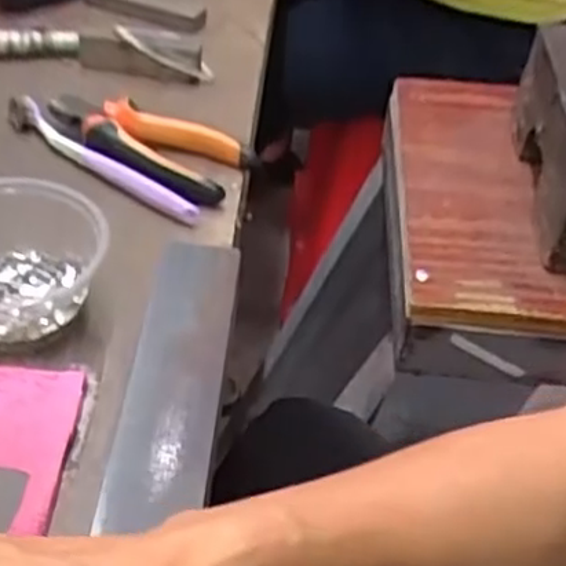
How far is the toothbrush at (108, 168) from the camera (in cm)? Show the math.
Edges: (9, 102), (195, 225)
Physical span across the view ~ 15.2 cm
Span in pixels = sqrt((195 - 9)**2 + (225 - 102)**2) = 223 px
Focal length ~ 840 px
Distance = focal length * physical span / span in pixels = 840 * 15.2 / 223 = 57.3 cm
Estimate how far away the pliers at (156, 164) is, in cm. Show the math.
Edges: (48, 100), (225, 195)
Physical span across the view ~ 13.8 cm
Span in pixels = sqrt((225 - 48)**2 + (195 - 100)**2) = 201 px
Distance = focal length * physical span / span in pixels = 840 * 13.8 / 201 = 57.7 cm
